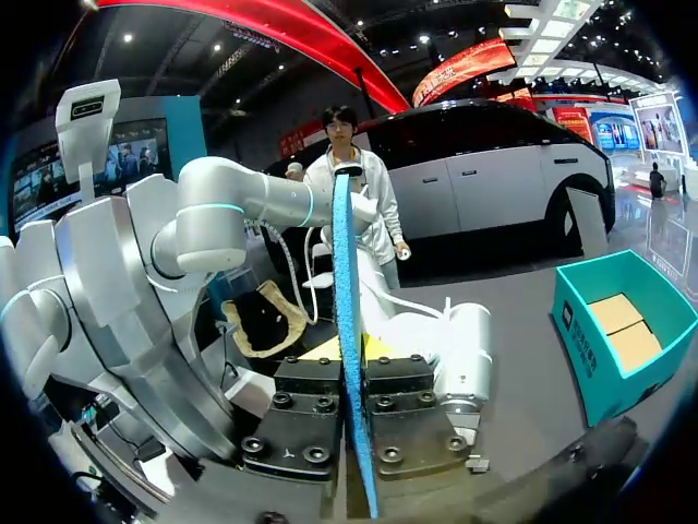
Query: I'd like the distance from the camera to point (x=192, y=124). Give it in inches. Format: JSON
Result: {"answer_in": 70.4}
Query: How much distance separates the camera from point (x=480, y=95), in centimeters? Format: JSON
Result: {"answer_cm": 355.6}
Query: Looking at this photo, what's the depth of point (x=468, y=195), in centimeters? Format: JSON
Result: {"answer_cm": 214.9}
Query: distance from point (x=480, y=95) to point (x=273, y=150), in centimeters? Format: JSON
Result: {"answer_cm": 492.4}
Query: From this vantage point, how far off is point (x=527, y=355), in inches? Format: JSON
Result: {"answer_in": 14.7}
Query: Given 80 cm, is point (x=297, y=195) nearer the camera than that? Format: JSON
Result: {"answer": true}
